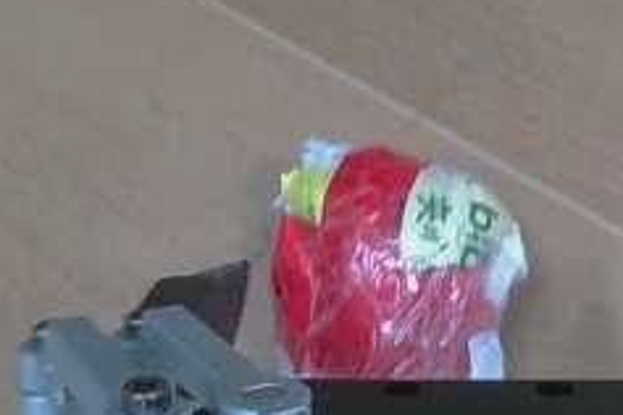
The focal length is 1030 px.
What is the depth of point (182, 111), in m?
0.274
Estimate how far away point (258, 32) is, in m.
0.284
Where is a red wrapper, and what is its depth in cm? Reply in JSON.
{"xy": [392, 258], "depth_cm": 20.8}
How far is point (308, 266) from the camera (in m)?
0.212
